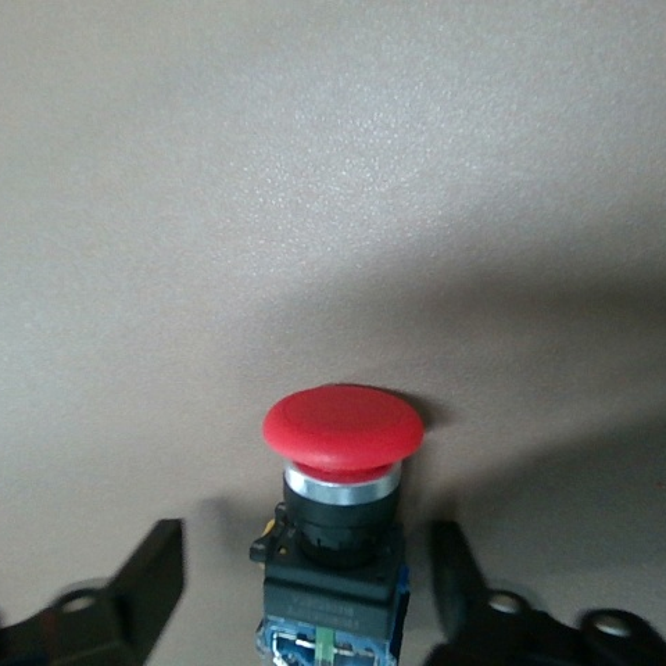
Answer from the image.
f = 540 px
### Test item: indicate whether the red-capped button is located left or right of the gripper.
right

### Point the gripper at the red-capped button: going by the camera picture, up or down?
up

